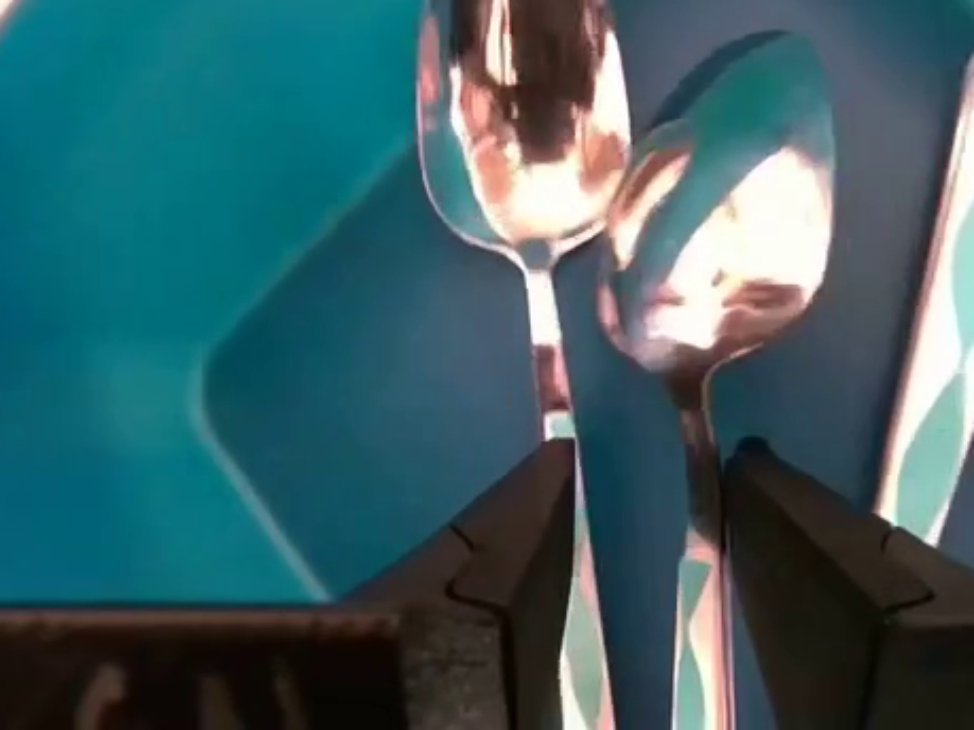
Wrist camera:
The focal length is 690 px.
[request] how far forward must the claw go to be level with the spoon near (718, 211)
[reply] 0.2 in
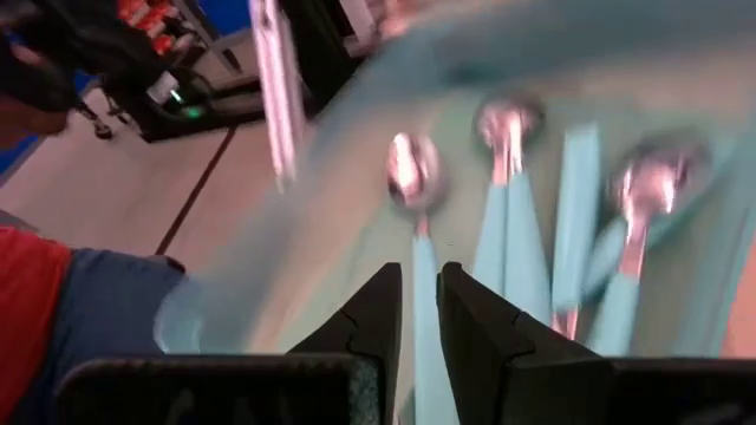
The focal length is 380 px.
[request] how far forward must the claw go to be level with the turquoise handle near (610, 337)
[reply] 1.1 in
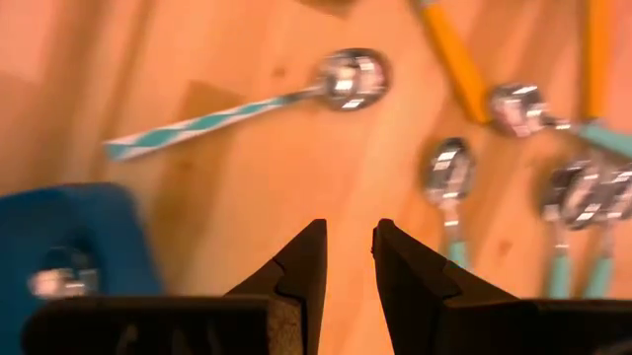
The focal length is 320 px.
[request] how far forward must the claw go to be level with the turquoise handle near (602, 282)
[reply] 5.5 in
